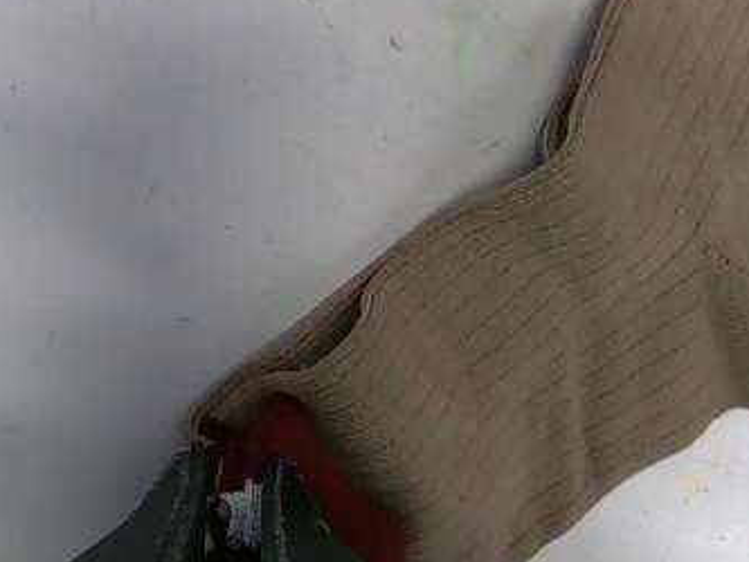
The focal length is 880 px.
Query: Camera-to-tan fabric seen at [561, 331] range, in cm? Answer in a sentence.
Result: That's 16.8 cm.
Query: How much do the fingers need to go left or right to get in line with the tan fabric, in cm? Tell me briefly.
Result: Should be 6.0 cm to the right.
